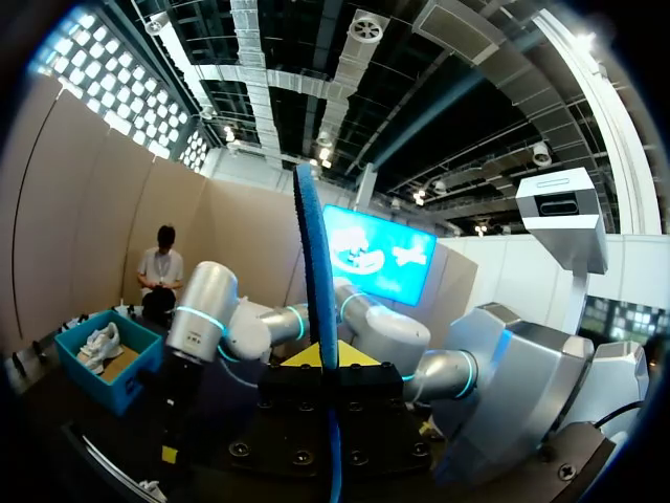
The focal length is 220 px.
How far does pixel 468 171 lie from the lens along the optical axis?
4.691 m

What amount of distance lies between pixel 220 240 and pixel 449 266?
2698 mm

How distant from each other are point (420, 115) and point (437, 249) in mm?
3138

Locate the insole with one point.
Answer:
(314, 271)

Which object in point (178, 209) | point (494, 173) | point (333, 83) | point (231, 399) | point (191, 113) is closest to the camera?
point (231, 399)

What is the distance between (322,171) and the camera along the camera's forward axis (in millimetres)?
7662

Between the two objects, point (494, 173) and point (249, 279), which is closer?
point (249, 279)

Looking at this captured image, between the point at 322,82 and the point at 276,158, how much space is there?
407.4cm

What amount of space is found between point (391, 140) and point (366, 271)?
4437 millimetres

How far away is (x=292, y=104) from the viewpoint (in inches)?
186.38

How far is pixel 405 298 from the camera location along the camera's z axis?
73.03 inches

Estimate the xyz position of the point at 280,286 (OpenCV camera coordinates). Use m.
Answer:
(-0.565, 0.318, 2.299)

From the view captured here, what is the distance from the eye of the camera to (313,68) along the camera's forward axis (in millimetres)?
3255

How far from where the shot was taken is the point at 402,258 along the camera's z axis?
72.96 inches

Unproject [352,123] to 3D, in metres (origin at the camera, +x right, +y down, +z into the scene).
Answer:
(0.522, -3.650, 5.266)

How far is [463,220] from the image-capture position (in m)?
7.109

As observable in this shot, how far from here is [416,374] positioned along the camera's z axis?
36.1 cm

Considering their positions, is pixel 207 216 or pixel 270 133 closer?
pixel 207 216
